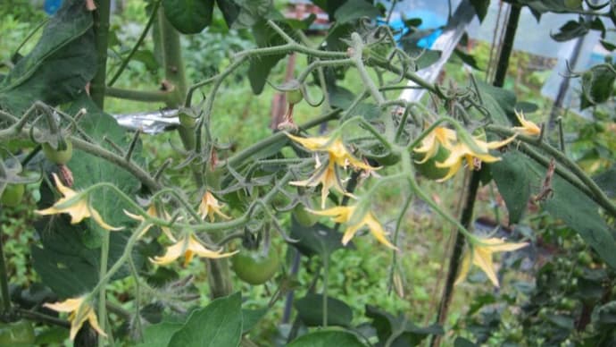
> I'm curious how long the yellow petal located at (x=206, y=251) is. No need to be exact. Say it as you would aloud.
Two centimetres.
> What's the fuzzy green stem located at (x=174, y=74)'s width? No need to be exact. Say it as you would aloud.
One centimetre.
> Pick the nearer of the fuzzy green stem located at (x=174, y=74) and the green leaf located at (x=82, y=240).
The green leaf.
